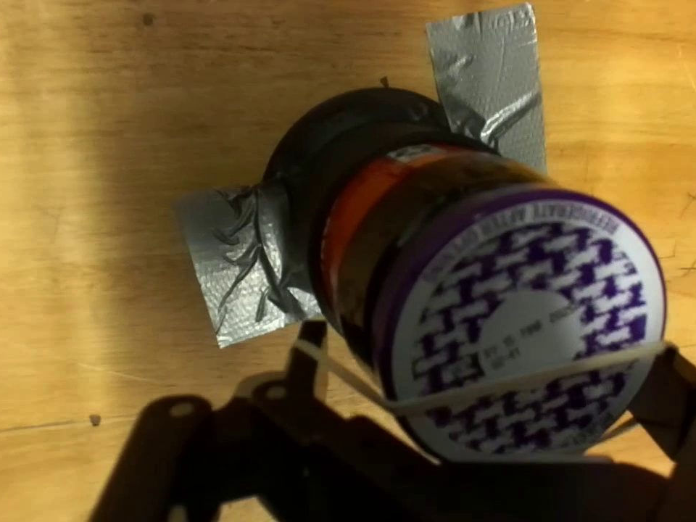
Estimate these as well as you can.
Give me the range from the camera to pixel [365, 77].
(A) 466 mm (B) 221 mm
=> B
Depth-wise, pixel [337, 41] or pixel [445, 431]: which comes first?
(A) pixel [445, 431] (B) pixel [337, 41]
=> A
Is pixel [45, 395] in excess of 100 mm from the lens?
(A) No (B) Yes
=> B
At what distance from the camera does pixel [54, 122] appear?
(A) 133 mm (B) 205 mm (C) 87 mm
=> B
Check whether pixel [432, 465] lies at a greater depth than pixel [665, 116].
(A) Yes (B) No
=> B
